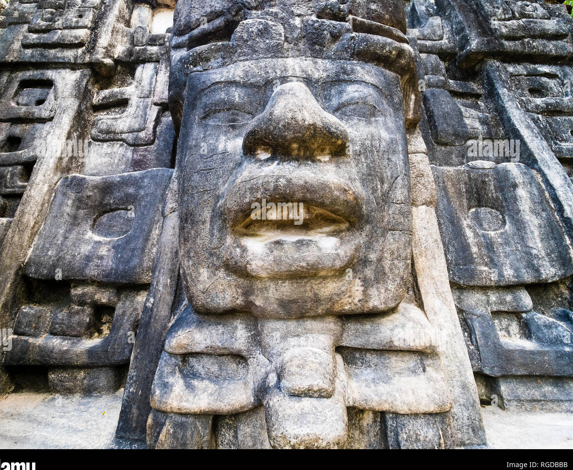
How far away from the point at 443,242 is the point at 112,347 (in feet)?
8.10

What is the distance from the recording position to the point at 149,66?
367 centimetres

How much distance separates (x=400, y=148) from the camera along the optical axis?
1.98 m

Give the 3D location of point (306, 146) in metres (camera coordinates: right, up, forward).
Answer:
(0.10, 0.43, 1.68)

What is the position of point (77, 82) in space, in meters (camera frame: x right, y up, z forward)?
(-2.13, 1.55, 3.44)

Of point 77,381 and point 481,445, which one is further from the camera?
point 77,381

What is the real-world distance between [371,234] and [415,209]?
72 centimetres

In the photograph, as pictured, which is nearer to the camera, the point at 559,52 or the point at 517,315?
the point at 517,315

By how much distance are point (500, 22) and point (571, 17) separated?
822mm

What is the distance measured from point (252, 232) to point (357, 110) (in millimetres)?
919

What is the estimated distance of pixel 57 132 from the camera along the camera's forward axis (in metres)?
3.16

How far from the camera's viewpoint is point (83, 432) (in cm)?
197

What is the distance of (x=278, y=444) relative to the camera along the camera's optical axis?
1312 millimetres

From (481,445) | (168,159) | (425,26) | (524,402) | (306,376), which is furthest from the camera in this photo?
(425,26)

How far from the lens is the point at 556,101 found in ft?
11.1

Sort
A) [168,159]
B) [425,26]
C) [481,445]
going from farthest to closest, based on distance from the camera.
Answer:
[425,26] → [168,159] → [481,445]

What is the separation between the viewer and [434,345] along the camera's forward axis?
170 cm

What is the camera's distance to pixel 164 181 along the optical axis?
8.98 ft

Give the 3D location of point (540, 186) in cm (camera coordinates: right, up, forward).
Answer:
(200, 38, 278)

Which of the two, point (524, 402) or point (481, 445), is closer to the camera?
point (481, 445)

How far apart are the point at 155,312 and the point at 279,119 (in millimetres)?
1376

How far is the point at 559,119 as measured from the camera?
333 cm
